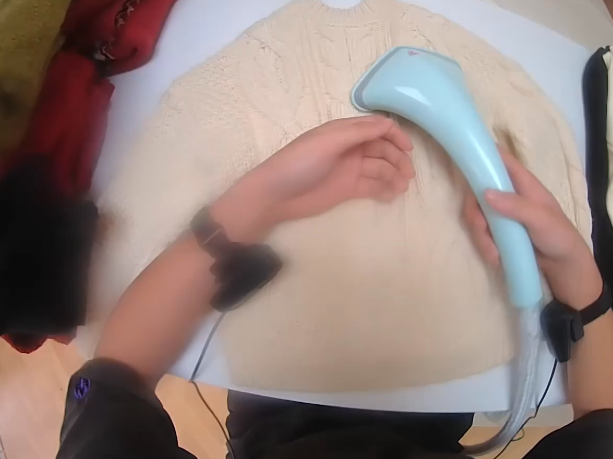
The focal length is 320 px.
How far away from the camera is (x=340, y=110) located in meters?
0.339

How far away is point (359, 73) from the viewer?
0.343 metres

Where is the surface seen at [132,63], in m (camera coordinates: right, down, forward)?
(-0.244, -0.240, 0.359)

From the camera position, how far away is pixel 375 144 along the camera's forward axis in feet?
1.038

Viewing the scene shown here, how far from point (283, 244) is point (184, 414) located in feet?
3.356

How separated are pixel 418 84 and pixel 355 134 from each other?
9.6 cm

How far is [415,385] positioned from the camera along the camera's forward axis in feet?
1.004

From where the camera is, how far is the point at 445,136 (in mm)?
272

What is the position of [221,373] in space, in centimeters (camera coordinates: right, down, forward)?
(-9.5, 15.7, 32.1)

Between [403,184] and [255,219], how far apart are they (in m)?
0.141

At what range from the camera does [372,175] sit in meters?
0.318

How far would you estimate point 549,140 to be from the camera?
31.1cm

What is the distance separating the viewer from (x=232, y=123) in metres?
0.333

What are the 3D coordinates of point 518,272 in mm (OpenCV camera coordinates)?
(200, 36, 253)

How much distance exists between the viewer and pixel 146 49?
0.353m

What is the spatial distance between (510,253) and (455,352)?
12.6 centimetres
